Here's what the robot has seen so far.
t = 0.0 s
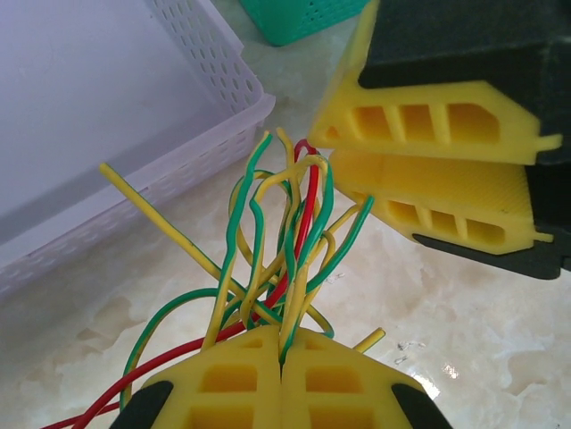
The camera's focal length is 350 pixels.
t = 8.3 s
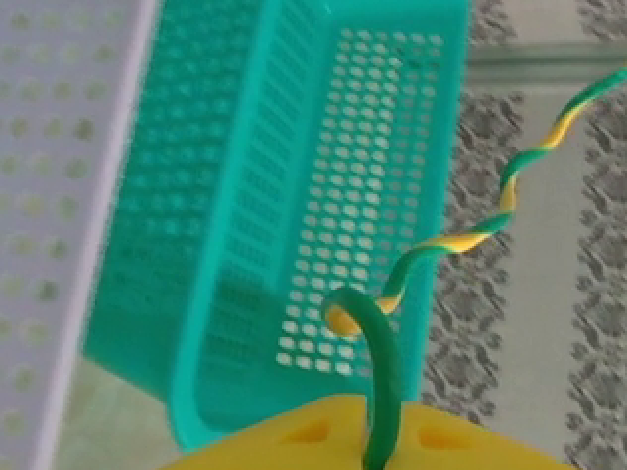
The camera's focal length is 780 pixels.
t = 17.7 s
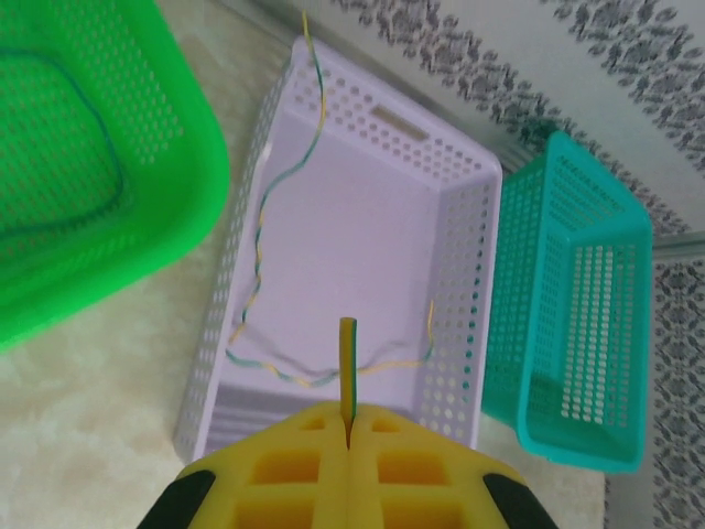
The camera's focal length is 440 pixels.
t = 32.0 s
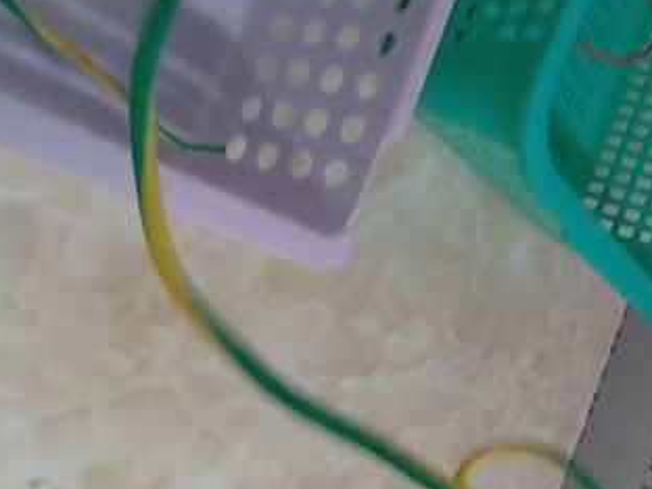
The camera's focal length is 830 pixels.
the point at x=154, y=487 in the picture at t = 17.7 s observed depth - 0.32 metres.
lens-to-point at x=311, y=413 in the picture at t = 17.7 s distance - 0.08 metres.
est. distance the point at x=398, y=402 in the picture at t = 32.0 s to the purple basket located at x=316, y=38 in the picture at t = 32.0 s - 0.22 metres.
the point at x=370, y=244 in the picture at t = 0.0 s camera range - 0.28 metres.
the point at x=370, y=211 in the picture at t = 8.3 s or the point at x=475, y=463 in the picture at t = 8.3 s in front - The point at x=475, y=463 in the picture at t = 8.3 s.
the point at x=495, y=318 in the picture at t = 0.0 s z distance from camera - 0.27 metres.
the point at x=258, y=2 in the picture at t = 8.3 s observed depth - 0.32 metres.
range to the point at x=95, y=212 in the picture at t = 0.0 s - 0.18 metres.
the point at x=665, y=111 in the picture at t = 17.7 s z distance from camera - 0.47 metres.
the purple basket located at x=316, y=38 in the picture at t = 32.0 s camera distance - 0.28 metres.
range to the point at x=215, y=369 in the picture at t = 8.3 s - 0.48 metres.
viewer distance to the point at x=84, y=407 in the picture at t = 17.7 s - 0.30 metres.
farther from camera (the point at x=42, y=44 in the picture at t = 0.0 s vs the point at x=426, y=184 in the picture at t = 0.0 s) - The point at x=42, y=44 in the picture at t = 0.0 s.
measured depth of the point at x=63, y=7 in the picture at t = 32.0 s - 0.26 metres.
